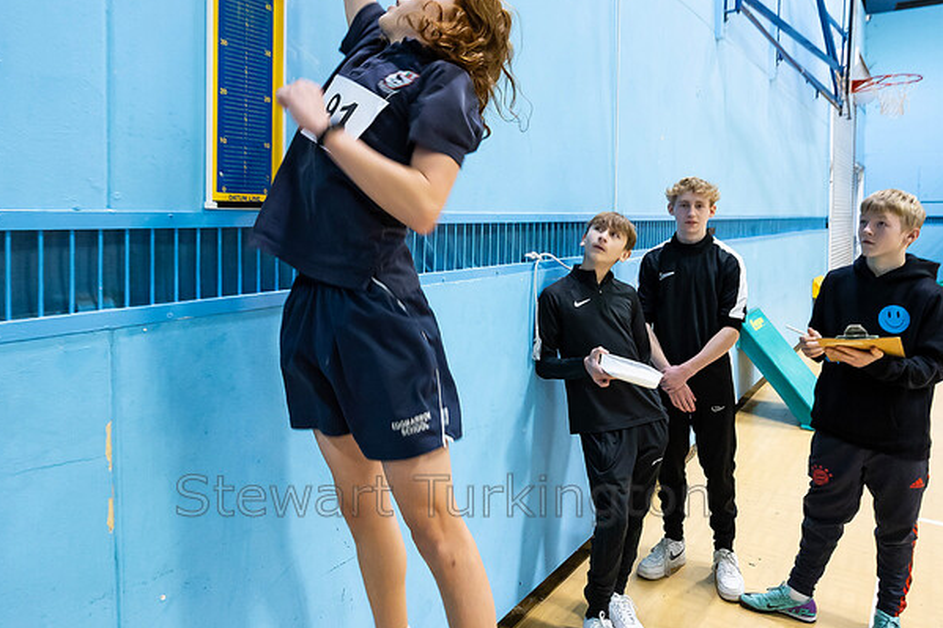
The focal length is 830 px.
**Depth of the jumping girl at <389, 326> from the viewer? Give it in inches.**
Close to 59.4 in.

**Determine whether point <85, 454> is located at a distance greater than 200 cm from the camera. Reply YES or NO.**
NO

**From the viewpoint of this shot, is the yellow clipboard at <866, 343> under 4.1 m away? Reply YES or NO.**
YES

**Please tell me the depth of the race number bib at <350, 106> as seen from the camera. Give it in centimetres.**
The depth is 141.5 cm.

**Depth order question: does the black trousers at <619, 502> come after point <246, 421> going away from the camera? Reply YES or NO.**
YES

